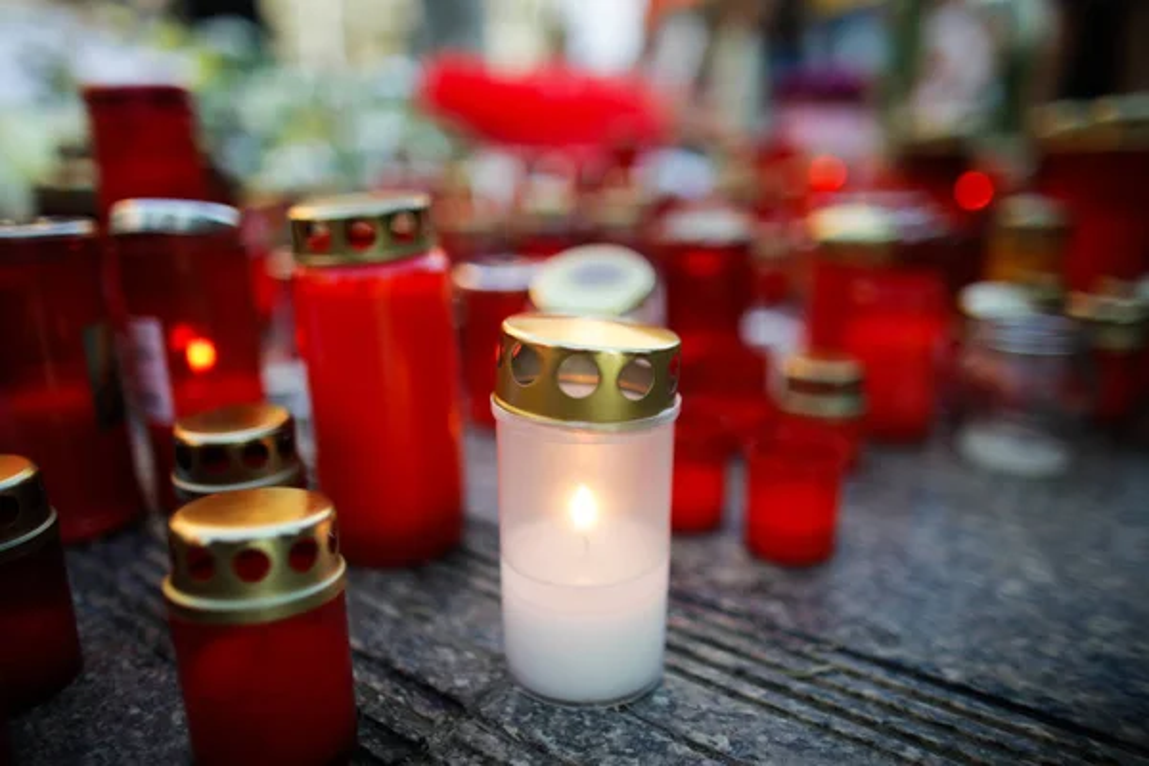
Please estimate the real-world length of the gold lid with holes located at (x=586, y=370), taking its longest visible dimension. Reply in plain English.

The length of the gold lid with holes located at (x=586, y=370) is about 56 millimetres.

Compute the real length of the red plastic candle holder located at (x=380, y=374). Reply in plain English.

Measured end to end, the red plastic candle holder located at (x=380, y=374) is approximately 156 millimetres.

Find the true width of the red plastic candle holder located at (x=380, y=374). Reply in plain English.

The breadth of the red plastic candle holder located at (x=380, y=374) is about 76 millimetres.

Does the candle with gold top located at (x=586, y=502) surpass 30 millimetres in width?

yes

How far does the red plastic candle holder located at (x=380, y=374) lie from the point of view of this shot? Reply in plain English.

The image puts the red plastic candle holder located at (x=380, y=374) at a depth of 392 millimetres.

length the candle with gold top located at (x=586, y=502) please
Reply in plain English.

Tip to tip, the candle with gold top located at (x=586, y=502) measures about 131 millimetres.

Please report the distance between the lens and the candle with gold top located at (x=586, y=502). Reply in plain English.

Judging by eye, the candle with gold top located at (x=586, y=502) is 320 millimetres from the camera.

